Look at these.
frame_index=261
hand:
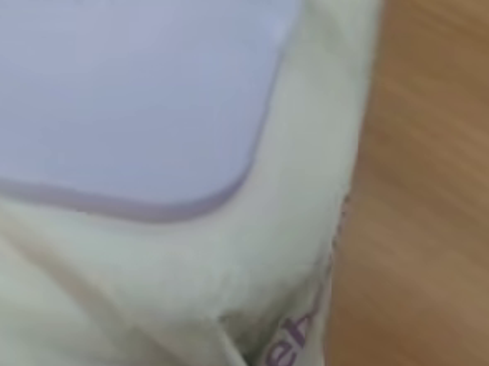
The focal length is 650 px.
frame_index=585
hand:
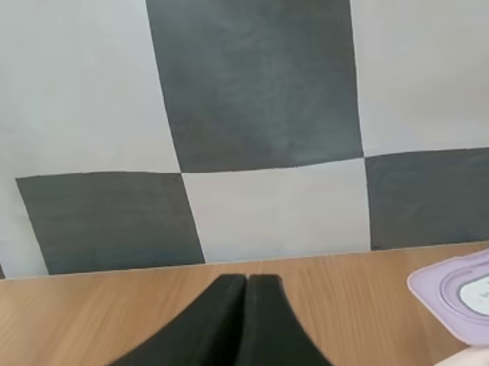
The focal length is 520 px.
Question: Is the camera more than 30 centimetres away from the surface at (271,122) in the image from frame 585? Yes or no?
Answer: Yes.

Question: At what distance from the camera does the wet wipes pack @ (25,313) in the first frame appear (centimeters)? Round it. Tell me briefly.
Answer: 11 centimetres, roughly.

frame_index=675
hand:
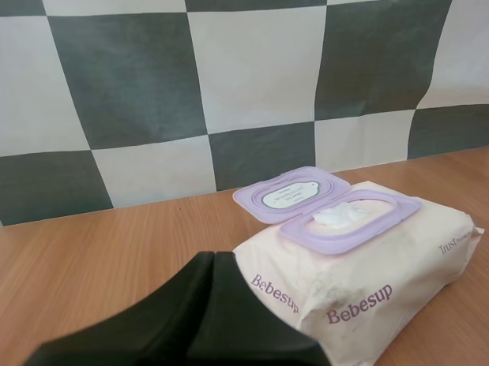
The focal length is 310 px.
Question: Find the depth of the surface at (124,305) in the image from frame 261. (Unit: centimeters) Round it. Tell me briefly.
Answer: Approximately 11 centimetres.

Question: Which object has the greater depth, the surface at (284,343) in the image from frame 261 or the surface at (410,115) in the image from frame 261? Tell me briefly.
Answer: My answer is the surface at (410,115) in the image from frame 261.

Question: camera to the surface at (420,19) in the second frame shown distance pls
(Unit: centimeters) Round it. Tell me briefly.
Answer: 36 centimetres.

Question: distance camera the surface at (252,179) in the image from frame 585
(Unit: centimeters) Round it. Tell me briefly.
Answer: Roughly 44 centimetres from the viewpoint.

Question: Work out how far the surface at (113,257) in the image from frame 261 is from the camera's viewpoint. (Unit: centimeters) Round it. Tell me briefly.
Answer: It's roughly 11 centimetres from the lens.

